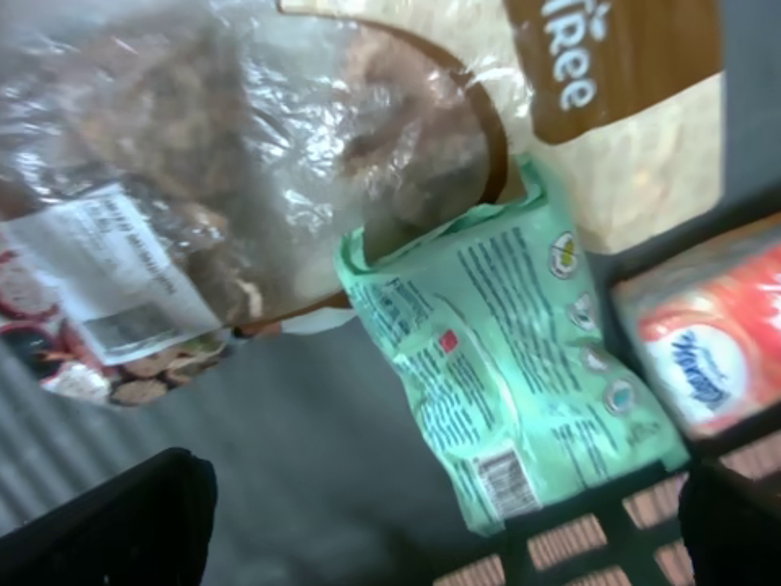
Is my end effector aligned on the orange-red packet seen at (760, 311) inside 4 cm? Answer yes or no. no
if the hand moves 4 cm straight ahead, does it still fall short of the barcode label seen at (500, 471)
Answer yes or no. yes
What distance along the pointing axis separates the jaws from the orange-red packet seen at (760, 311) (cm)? Around 7.2 cm forward.
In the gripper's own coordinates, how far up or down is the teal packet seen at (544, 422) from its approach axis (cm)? You'd move 3.9 cm down.
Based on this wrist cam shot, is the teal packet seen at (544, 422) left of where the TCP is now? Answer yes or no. no
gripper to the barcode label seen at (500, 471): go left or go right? That's right.
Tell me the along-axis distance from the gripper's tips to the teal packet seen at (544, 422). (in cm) Looks like 6.4 cm.
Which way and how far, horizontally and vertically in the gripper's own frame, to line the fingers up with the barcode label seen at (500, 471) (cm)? It's 2.0 cm right and 5.9 cm down.
